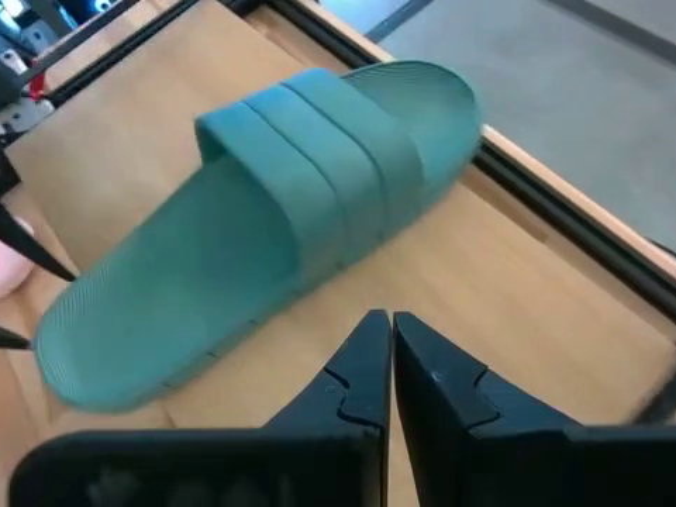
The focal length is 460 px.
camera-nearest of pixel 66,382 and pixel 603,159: pixel 66,382
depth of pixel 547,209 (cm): 37.6
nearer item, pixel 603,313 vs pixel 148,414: pixel 603,313
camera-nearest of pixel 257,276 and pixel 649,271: pixel 257,276
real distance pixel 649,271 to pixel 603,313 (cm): 8.8
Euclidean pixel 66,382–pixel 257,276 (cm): 9.9
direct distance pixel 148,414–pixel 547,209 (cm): 37.9
